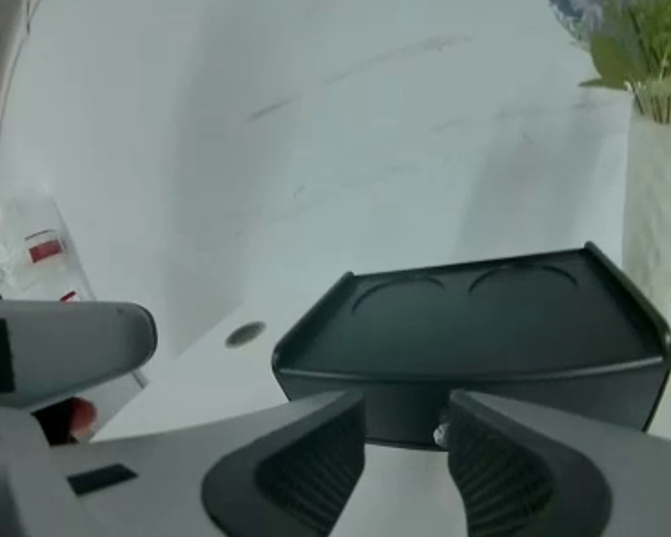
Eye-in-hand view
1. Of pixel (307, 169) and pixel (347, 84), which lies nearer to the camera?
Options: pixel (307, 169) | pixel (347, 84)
pixel (347, 84)
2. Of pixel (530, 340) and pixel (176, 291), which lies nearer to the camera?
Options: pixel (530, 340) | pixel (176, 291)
pixel (530, 340)
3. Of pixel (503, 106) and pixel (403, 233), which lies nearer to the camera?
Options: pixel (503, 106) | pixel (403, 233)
pixel (503, 106)
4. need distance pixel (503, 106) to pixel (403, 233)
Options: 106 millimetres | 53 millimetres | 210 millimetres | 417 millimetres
210 millimetres
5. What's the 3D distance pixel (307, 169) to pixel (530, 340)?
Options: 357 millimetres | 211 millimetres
357 millimetres
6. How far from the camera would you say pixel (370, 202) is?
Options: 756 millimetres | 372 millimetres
372 millimetres
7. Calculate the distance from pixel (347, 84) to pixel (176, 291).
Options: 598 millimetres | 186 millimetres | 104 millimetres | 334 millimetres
598 millimetres
